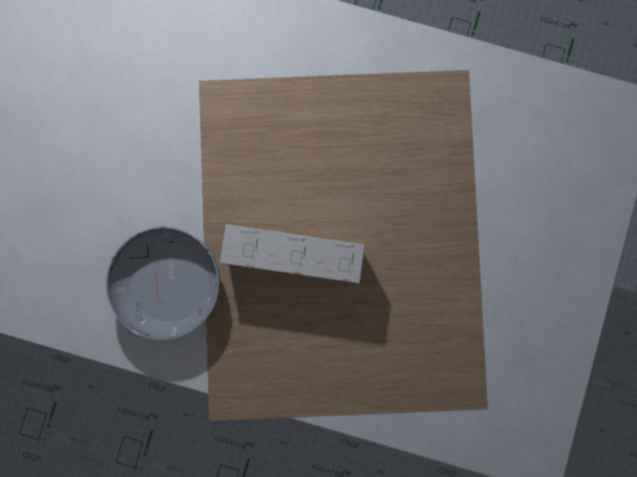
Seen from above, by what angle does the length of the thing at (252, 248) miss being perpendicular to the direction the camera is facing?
8°
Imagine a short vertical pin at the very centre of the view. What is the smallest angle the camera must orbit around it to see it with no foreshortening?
87°
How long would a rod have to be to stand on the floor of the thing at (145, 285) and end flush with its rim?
3 cm
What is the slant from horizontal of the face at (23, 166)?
0°
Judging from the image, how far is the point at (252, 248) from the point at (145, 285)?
15 cm
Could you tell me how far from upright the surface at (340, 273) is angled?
90°
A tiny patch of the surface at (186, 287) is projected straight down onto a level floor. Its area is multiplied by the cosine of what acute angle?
0°
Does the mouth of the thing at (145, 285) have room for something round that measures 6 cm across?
yes
